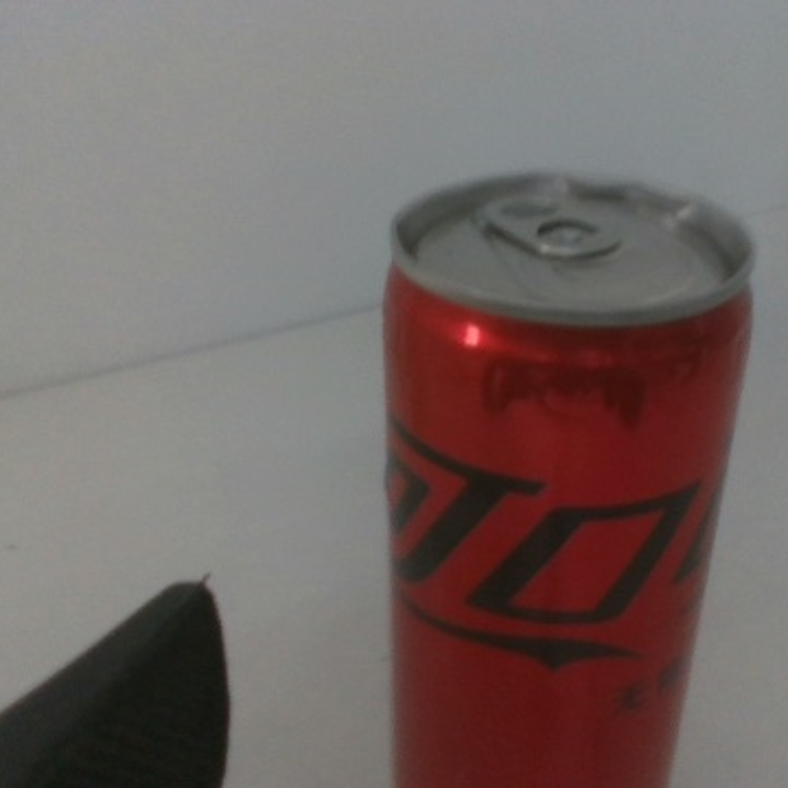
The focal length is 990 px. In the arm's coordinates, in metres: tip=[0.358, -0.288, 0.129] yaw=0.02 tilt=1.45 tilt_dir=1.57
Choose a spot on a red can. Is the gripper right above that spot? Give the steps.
Red can: pixel (557, 504)
Where the gripper would land: below the image
Error right in the image ≈ 0.008 m
Error up in the image ≈ 0.044 m
Image right, in the arm's axes = (cos(yaw), sin(yaw)) = (cos(0.02), sin(0.02)) = (1.000, 0.020)
Image up, in the arm's axes = (-sin(yaw), cos(yaw)) = (-0.020, 1.000)
Move = error right · image right + error up · image up = 0.008 · (1.000, 0.020) + 0.044 · (-0.020, 1.000) = (0.007, 0.044) m
Goal = tip + move = (0.358, -0.288) + (0.007, 0.044) = (0.365, -0.244) m
Distance to move = √(0.007² + 0.044²) = 0.045 m
Lined up (within 0.02 m)? 0.045 ≥ 0.02, so no
